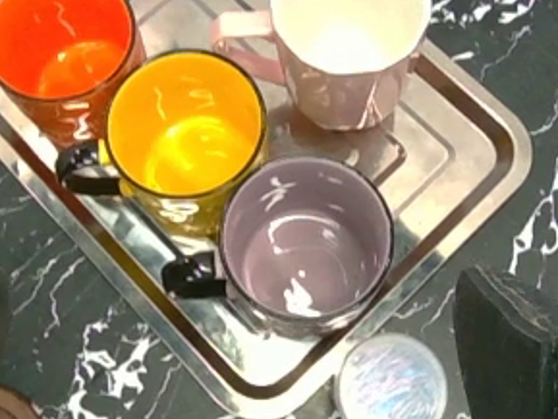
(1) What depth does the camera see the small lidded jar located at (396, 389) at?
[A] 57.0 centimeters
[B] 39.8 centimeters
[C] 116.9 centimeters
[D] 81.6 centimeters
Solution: B
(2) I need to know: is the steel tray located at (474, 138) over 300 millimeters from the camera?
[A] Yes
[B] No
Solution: A
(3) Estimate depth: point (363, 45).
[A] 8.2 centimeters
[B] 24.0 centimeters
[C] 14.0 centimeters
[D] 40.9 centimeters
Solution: D
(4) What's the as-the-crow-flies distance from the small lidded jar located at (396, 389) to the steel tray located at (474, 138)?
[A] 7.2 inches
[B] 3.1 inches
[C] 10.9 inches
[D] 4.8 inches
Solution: A
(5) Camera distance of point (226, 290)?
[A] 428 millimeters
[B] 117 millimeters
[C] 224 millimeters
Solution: A
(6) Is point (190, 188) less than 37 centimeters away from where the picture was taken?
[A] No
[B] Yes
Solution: A
